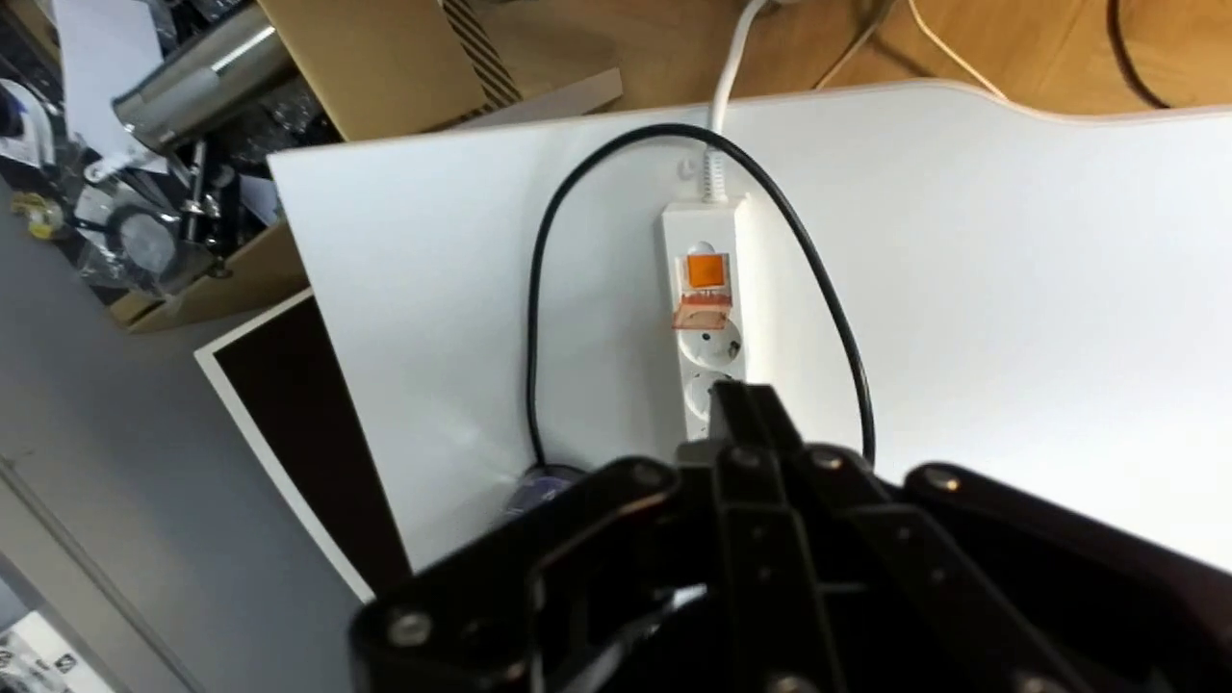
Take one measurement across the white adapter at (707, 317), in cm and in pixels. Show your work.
Real span ≈ 5.6 cm
Opposite edges: (673, 322), (759, 312)
Span in pixels = √((759 - 673)² + (322 - 312)²) = 87 px
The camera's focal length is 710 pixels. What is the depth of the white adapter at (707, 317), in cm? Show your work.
Distance = focal length · real span / span in pixels = 710 · 5.6 / 87 = 45.7 cm
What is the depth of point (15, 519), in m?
0.889
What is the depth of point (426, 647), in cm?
8.2
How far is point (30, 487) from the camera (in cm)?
90.6
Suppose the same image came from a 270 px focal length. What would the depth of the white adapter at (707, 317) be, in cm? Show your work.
Distance = focal length · real span / span in pixels = 270 · 5.6 / 87 = 17.4 cm
